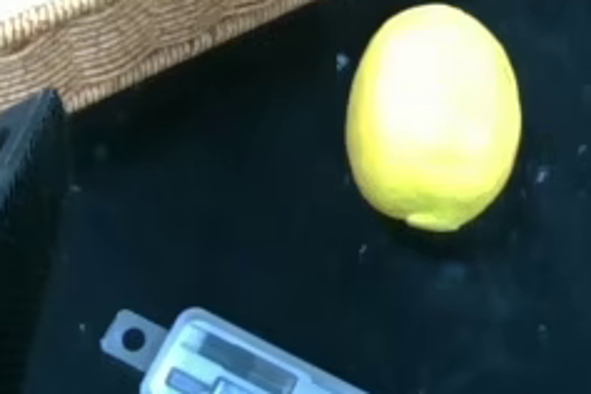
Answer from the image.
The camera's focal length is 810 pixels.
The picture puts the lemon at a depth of 26.3 centimeters.
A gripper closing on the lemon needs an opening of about 5.8 centimeters.
